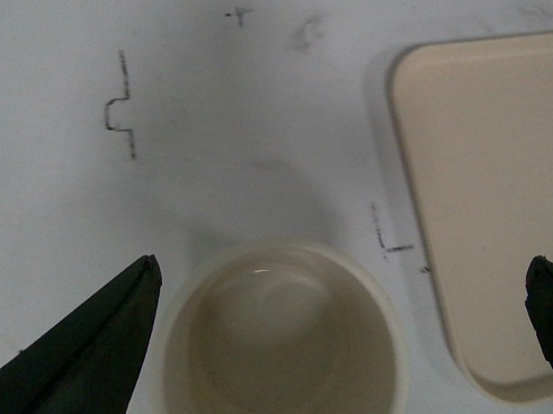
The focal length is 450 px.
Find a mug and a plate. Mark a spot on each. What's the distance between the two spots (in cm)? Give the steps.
Mug: pixel (284, 340), depth ≈ 24.1 cm
Plate: pixel (542, 205), depth ≈ 27.9 cm
Difference across the image ≈ 17.5 cm
Depth difference = 27.9 − 24.1 = 3.8 cm
Straight-line distance = √(difference across the image² + depth difference²) = √(17.5² + 3.8²) = 17.9 cm
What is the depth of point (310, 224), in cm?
26.0
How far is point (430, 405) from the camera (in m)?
0.241
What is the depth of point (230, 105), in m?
0.272
